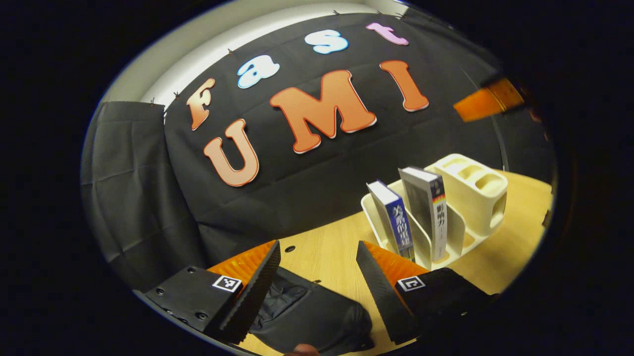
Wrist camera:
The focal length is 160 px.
- depth from camera for pixel column 404, row 164
(Unit: millimeters) Answer in JSON.
- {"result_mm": 616}
- Depth estimate for pixel column 396, row 236, please. (Unit: millimeters) Answer in JSON.
- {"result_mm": 249}
- Tell me the distance between the camera and pixel column 427, row 114. (Unit: millimeters) Answer in JSON.
- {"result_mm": 545}
- the depth at pixel column 231, row 141? (Unit: millimeters) Answer in JSON.
- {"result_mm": 652}
- Quick one: depth of pixel column 243, row 110? (Unit: millimeters) Answer in JSON.
- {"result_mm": 598}
- So how far away from us is pixel column 379, row 163 in this picture? (Unit: millimeters) Answer in JSON.
- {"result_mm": 623}
- How far away from the viewer does pixel column 358, row 196 sit? (Unit: millimeters) Answer in JSON.
- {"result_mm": 673}
